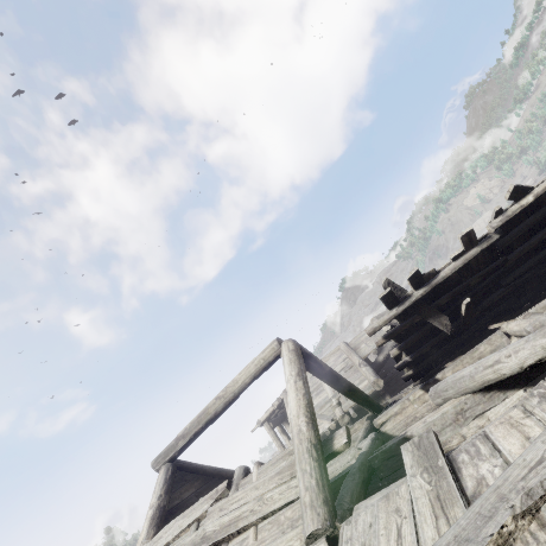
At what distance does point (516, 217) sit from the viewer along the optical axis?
8.96m

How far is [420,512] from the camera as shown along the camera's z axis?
3.30 metres

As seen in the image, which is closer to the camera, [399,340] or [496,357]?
[496,357]

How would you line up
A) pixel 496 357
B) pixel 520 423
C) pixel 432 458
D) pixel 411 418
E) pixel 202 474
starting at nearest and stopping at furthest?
pixel 520 423 → pixel 432 458 → pixel 496 357 → pixel 411 418 → pixel 202 474

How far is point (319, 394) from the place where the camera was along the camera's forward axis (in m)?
19.5

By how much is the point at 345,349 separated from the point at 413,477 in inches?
693

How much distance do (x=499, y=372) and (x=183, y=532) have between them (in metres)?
6.15

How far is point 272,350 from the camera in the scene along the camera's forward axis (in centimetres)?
919

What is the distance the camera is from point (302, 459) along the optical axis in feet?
17.8

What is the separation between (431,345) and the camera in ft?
34.8

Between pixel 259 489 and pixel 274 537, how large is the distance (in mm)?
1048

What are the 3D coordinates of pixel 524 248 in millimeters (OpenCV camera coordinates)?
(6625, -609, 9420)

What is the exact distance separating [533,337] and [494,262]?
18.4 ft

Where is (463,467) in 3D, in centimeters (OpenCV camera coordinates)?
(197, 201, 356)

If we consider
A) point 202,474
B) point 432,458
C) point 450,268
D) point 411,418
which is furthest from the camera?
point 202,474

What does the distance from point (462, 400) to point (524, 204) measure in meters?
5.26

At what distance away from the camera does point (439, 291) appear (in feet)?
31.5

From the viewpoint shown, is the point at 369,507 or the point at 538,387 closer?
the point at 538,387

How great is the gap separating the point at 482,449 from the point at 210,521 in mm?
4770

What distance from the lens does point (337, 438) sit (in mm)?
5876

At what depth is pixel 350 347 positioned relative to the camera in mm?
21238

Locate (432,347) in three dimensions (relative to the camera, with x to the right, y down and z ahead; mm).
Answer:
(4763, 2234, 10644)

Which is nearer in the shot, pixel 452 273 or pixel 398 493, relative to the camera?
pixel 398 493
